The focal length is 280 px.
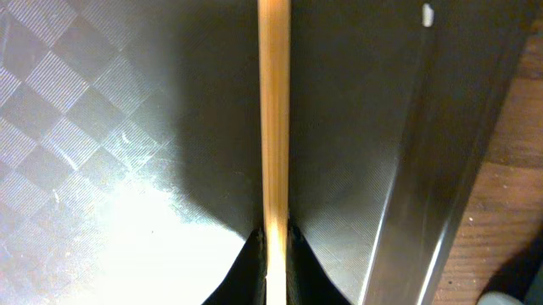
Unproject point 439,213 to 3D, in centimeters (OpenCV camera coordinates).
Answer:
(6.2, 2.3, 10.0)

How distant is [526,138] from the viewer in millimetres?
91

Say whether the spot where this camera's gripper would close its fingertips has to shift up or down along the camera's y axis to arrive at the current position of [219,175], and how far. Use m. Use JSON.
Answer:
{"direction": "up", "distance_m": 0.027}

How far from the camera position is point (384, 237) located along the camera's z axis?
0.100m

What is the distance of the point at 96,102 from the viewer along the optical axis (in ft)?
0.254

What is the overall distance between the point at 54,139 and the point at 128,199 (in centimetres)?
2.7

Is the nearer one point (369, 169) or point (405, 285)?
point (369, 169)

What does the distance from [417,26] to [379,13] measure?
0.012m

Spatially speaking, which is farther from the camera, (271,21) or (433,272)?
(433,272)

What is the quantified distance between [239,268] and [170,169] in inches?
1.51

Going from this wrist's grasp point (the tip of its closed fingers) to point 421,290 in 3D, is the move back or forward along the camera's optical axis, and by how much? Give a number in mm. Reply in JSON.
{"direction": "forward", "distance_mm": 18}

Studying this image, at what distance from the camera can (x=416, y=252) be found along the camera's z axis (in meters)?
0.104

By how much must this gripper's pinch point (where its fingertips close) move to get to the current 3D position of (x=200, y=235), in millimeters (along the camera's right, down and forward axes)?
(-23, -5, 1)

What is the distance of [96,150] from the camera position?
0.082 m

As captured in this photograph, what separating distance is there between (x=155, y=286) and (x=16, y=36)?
0.293ft

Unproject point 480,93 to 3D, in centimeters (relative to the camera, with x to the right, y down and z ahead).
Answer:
(6.5, -1.8, 8.4)

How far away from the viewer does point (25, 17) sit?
0.226 ft

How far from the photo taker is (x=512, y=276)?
114 mm

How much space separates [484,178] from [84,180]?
13.4 centimetres

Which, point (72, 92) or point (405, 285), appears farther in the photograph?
point (405, 285)

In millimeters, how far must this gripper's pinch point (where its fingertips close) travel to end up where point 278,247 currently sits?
5

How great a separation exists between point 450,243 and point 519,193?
0.099ft

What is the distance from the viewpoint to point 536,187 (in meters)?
0.099

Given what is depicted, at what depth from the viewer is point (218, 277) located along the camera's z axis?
10.2cm

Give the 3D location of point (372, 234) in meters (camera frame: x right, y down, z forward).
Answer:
(0.038, 0.030, 0.099)
